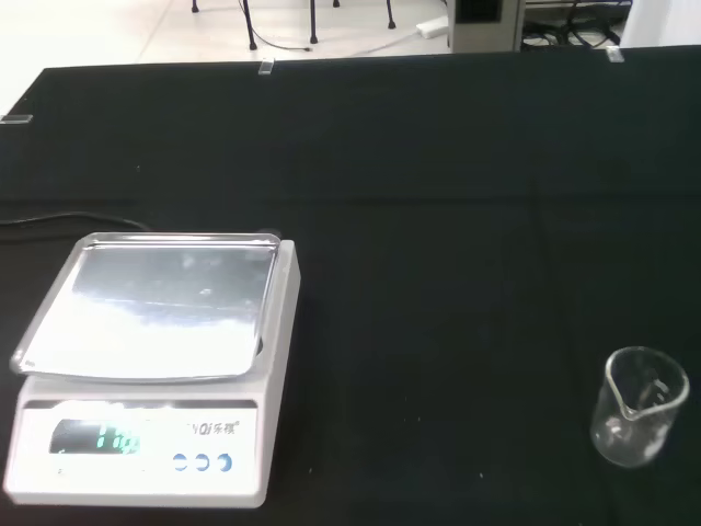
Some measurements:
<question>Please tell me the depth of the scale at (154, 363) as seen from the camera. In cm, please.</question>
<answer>roughly 49.4 cm</answer>
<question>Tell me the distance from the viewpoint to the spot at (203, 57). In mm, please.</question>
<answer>roughly 2491 mm</answer>
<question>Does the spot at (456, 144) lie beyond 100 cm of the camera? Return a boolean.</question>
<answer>false</answer>
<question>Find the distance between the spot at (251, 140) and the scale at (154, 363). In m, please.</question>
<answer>roughly 0.414 m</answer>
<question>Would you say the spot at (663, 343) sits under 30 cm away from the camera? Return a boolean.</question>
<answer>false</answer>
